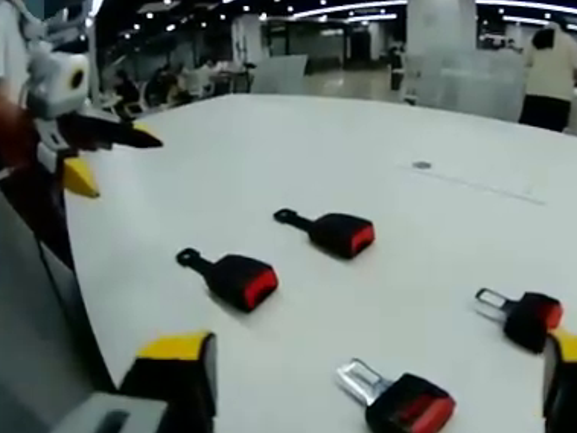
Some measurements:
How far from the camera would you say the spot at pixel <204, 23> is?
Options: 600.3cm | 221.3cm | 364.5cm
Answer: 600.3cm
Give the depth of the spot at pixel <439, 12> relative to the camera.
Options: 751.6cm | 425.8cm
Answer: 425.8cm
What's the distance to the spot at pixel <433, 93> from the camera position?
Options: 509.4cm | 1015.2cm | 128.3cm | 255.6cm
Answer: 128.3cm
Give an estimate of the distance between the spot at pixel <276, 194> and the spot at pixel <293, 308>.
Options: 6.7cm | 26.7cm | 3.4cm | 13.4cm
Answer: 26.7cm
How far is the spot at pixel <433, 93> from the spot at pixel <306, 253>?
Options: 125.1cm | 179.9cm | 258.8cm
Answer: 125.1cm
